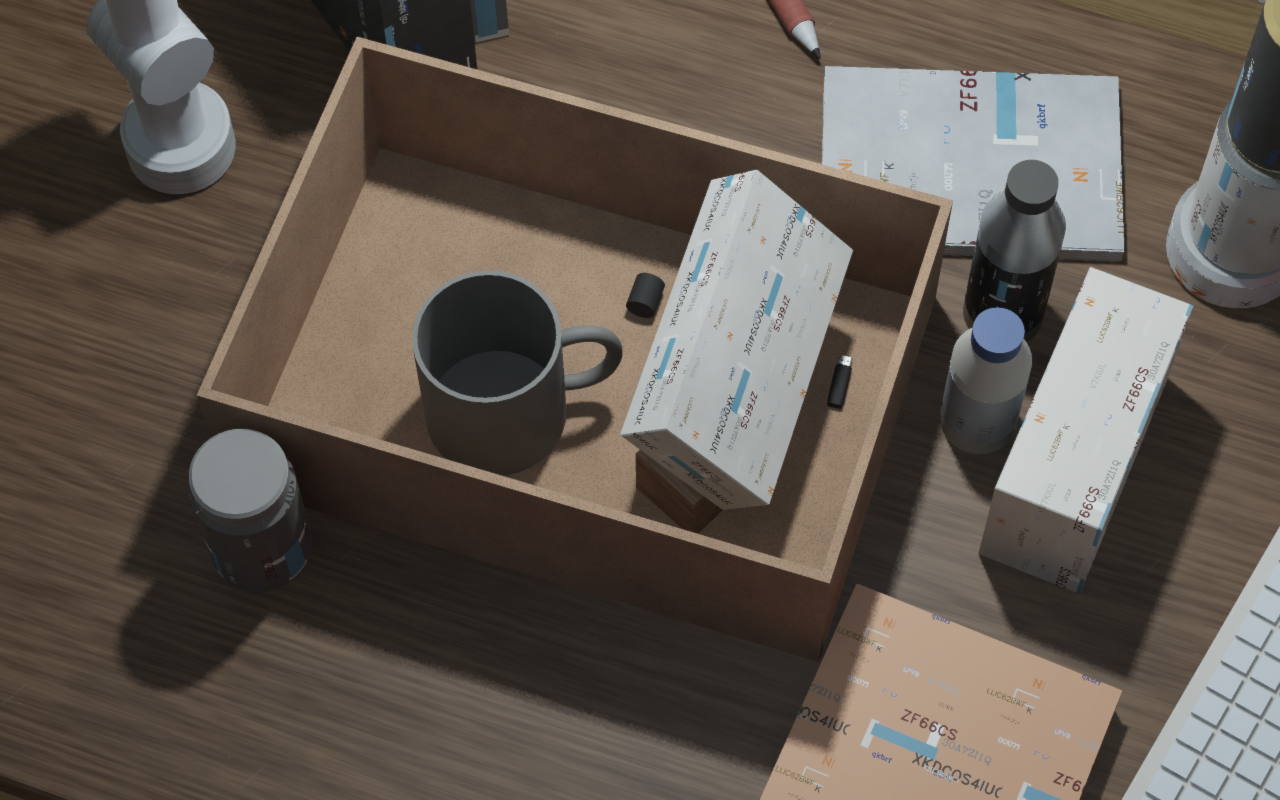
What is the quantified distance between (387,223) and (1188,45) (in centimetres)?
54.4

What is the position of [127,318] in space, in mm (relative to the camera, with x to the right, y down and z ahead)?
(-325, -52, 1769)

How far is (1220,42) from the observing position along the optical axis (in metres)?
2.875

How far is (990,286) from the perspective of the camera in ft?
5.564

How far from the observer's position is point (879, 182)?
167.0cm

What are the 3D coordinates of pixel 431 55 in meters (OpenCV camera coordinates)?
(-0.134, -0.222, 1.800)

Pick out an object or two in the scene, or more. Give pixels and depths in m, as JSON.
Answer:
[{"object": "bottle", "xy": [1017, 247], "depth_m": 1.650}, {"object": "plug", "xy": [840, 382], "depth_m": 1.735}]

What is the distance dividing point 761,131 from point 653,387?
286 millimetres

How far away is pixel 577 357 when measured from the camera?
5.745 ft

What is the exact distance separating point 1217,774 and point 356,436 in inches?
20.95

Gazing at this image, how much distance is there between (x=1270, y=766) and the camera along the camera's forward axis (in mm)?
1612

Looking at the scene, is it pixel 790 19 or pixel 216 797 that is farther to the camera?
pixel 790 19

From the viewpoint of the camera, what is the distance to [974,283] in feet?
5.626

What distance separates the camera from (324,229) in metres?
1.749

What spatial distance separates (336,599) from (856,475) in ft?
1.083

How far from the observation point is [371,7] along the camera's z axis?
1.743 metres

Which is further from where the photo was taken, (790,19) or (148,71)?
(790,19)
